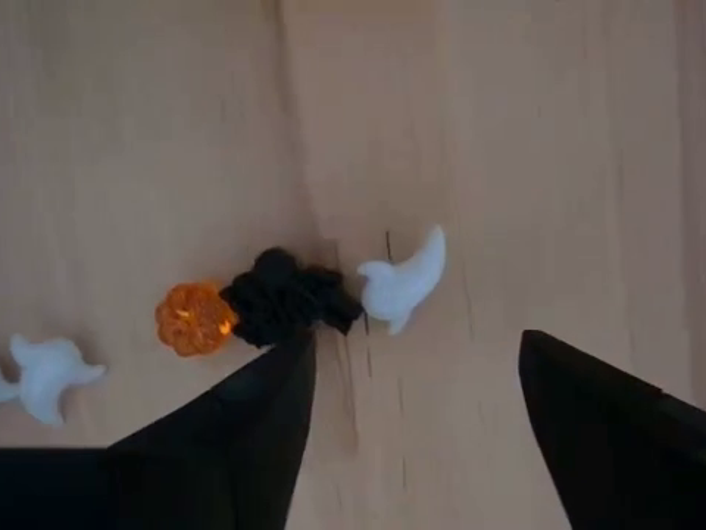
[request] Along the viewing direction, how far away is the point at [59, 43]?
[A] 144 mm [B] 267 mm [C] 78 mm [D] 494 mm
[reply] [A] 144 mm
[request] Along the viewing direction, how far away is the point at [592, 331]?
[A] 148 mm [B] 94 mm [C] 233 mm
[reply] [A] 148 mm
[request] Along the viewing direction, how far away is the point at [631, 80]?
[A] 69 mm [B] 139 mm
[reply] [B] 139 mm
[request] Along the viewing direction, how far away is the point at [178, 133]?
[A] 68 mm [B] 310 mm [C] 146 mm
[reply] [C] 146 mm
[request] Along the viewing direction, how far away is the point at [341, 115]?
[A] 143 mm [B] 205 mm
[reply] [A] 143 mm
[request] Along the viewing direction, how far away is the point at [565, 320]?
[A] 348 mm [B] 535 mm [C] 227 mm [D] 148 mm
[reply] [D] 148 mm
[request] How far into the scene is the point at [509, 62], counting from the camera?
[A] 74 mm [B] 139 mm
[reply] [B] 139 mm
